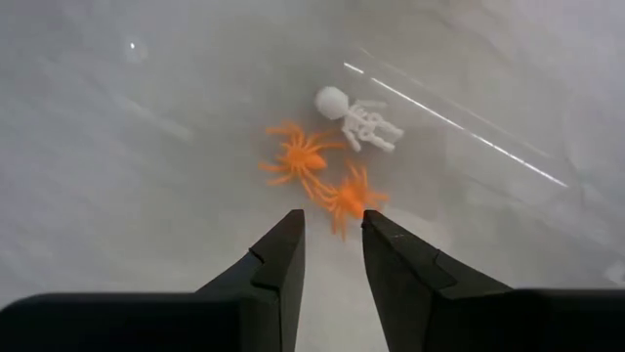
<question>need to line the fingers up with the orange spider seen at (x=303, y=159), which way, left or right?</question>
<answer>Left</answer>
<question>Tell me if the tool tip is pointed at the white skeleton seen at (x=361, y=122) with no more than 4.3 cm of miss. Write 1 for yes and 0 for no.</question>
<answer>1</answer>
<question>how far till the fingertips are even with the white skeleton seen at (x=361, y=122)
Report lengths in centimetres.</question>
<answer>2.7 cm</answer>
<question>Suppose you drive the end effector forward by 5 cm. Would you still come up short of the orange spider seen at (x=303, y=159)? Write 1 for yes and 0 for no.</question>
<answer>0</answer>
